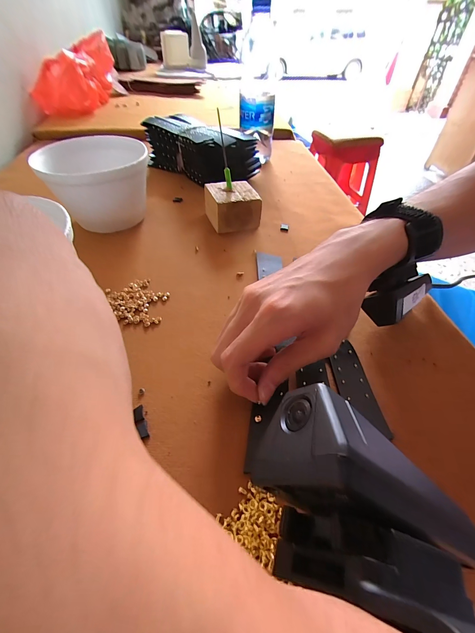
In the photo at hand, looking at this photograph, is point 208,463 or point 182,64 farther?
point 182,64

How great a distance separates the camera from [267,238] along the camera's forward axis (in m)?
0.36

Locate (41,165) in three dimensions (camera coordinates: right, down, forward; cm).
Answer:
(-23.5, -18.1, 32.8)

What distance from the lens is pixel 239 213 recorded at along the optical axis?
13.87 inches

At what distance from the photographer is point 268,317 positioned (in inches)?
6.40

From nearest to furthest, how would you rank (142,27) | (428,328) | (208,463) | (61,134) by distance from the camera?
(208,463) < (428,328) < (61,134) < (142,27)

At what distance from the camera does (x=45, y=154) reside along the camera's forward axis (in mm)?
334

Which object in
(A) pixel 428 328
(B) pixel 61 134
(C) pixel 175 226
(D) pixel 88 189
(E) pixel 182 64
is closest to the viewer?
(A) pixel 428 328

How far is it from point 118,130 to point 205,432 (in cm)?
75.4

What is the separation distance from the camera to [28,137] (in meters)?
0.61

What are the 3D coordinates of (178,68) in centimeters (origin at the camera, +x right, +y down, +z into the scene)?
(-29.6, -124.6, 136.4)

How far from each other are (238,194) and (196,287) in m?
0.15

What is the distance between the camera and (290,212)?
40.5cm

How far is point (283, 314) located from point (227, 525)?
122mm

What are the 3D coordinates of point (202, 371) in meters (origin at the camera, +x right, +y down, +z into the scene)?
(-0.028, 0.045, 0.220)

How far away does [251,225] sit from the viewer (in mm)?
372

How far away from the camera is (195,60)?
1387 mm

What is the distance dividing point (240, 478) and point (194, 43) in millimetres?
1872

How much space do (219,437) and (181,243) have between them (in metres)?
0.25

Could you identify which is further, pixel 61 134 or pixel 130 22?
pixel 130 22

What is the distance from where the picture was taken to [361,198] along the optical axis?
175.7 centimetres

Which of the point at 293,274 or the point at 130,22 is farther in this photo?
the point at 130,22

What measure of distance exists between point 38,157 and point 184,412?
0.35m
